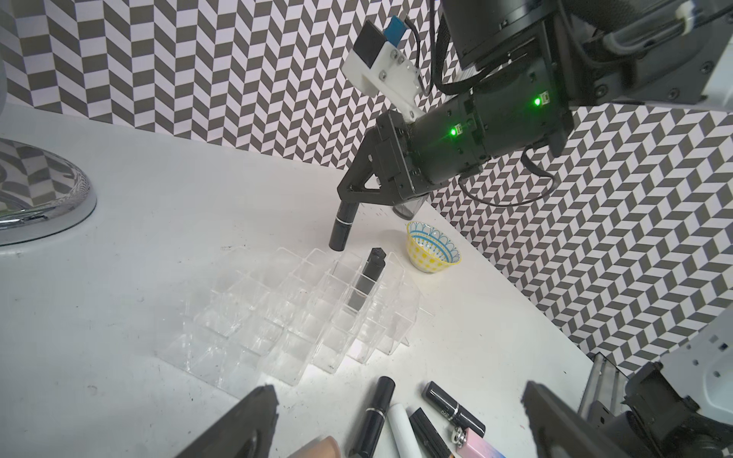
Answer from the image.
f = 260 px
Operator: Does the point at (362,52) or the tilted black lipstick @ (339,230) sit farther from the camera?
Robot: the tilted black lipstick @ (339,230)
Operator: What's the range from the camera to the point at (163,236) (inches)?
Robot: ~11.9 inches
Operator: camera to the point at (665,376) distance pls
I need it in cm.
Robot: ~29.7 centimetres
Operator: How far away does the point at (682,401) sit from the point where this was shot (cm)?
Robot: ~27.2 centimetres
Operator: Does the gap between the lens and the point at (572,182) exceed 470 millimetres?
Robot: yes
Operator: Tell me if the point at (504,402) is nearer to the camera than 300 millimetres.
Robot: no
